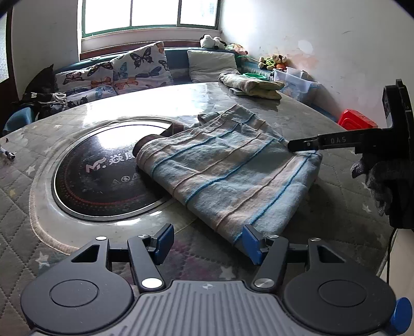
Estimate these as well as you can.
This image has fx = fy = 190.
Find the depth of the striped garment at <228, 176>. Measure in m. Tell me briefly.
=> Looks like 0.218 metres.
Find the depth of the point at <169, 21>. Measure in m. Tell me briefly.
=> Looks like 2.059 metres.
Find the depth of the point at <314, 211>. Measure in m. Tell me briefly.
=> Looks like 0.218 metres.
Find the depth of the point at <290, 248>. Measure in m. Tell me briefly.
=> Looks like 0.090 metres.
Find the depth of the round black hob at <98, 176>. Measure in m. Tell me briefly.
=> Looks like 0.239 metres.
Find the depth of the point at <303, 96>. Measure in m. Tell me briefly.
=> Looks like 1.524 metres.
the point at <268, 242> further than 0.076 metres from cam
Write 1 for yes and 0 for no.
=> 1
